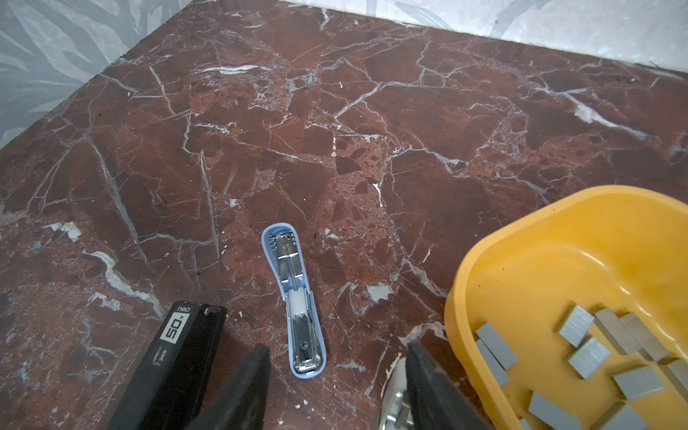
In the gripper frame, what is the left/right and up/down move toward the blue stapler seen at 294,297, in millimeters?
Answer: Left: 31 millimeters, down: 56 millimeters
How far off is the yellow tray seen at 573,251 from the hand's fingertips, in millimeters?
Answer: Around 223 millimeters
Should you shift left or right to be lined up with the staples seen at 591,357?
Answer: Right
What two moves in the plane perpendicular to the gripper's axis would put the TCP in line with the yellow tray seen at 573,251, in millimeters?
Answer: Right: 197 millimeters, down: 25 millimeters
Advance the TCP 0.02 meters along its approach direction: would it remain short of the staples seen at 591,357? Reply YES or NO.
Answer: YES
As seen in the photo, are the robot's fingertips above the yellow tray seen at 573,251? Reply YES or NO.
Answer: NO
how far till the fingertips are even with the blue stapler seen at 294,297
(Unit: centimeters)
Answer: Around 8.6 centimeters
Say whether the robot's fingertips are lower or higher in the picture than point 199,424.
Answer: Higher
